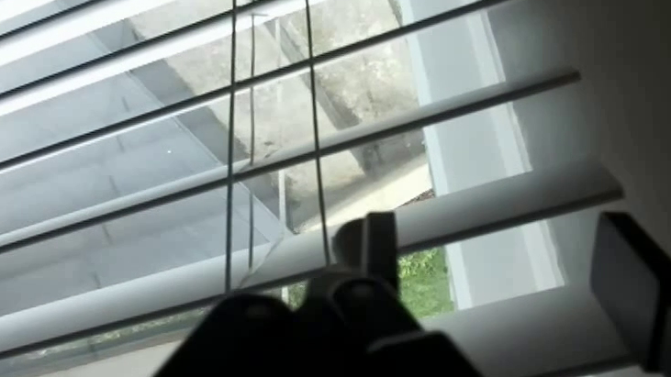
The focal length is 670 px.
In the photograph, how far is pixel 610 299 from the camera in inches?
6.05

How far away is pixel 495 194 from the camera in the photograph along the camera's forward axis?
0.707 ft

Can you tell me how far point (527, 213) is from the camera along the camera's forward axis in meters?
0.200

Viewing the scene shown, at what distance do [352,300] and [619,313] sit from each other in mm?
67

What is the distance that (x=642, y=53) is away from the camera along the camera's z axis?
249 mm

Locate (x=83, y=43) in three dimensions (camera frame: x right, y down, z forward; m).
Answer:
(-0.135, -0.078, 0.370)

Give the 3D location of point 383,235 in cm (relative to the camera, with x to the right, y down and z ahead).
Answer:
(1.1, 1.0, 14.9)

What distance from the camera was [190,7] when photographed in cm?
35.3

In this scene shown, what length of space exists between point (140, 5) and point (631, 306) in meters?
0.291

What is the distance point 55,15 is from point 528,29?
24.4 cm

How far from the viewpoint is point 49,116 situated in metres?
0.352

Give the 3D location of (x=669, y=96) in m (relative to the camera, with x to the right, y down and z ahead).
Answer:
(0.121, -0.033, 0.239)

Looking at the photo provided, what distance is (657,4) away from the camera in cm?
25.8

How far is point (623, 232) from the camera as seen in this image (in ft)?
0.482

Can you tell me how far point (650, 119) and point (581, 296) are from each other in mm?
77

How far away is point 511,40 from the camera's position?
0.269 metres
